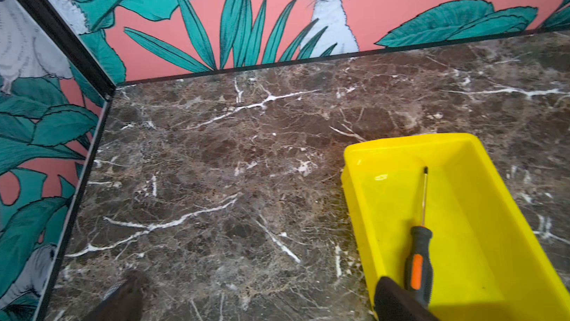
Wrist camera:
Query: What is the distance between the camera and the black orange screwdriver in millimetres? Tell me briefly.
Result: The depth is 283 mm.
